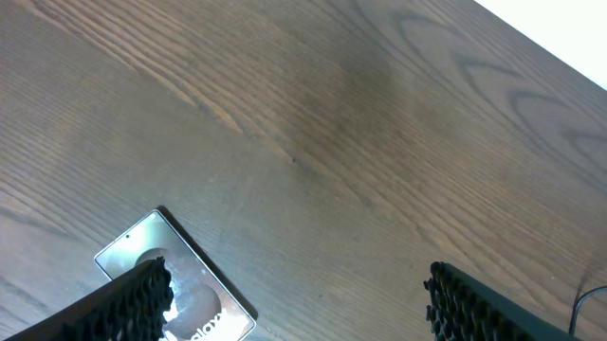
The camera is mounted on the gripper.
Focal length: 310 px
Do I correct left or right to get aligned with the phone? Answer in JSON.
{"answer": "left"}
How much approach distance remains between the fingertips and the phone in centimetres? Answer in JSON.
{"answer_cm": 14.7}
